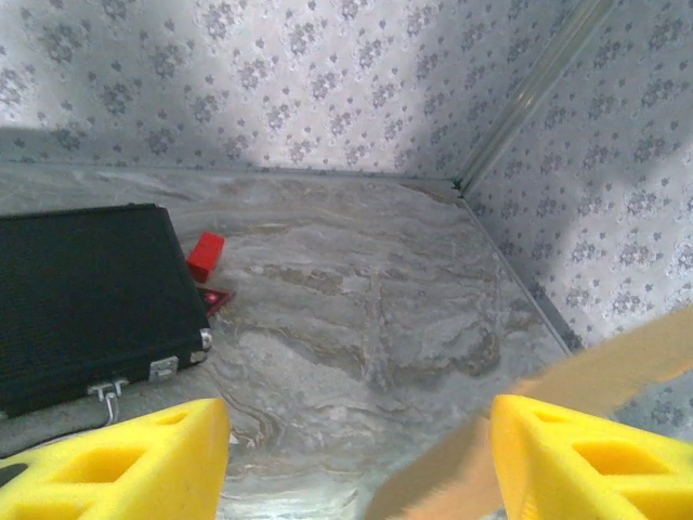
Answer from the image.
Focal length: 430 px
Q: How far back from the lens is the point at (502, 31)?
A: about 28.5 in
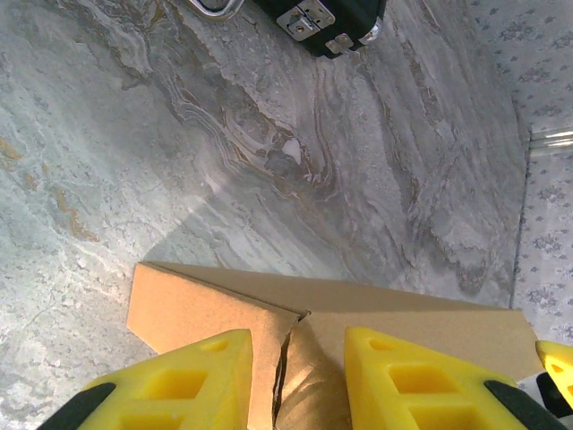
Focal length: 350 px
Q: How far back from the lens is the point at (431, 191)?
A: about 17.8 in
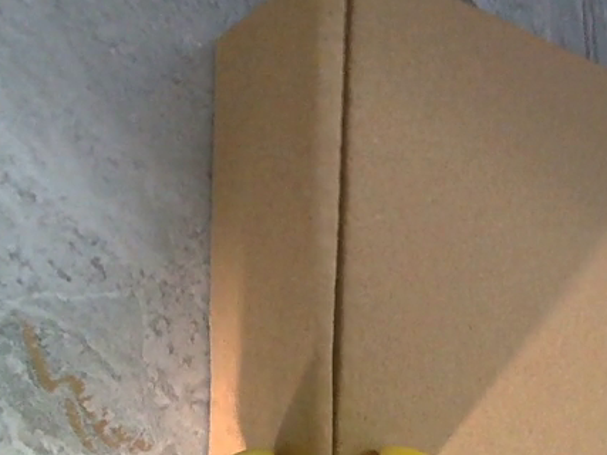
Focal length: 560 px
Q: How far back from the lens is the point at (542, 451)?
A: about 4.6 in
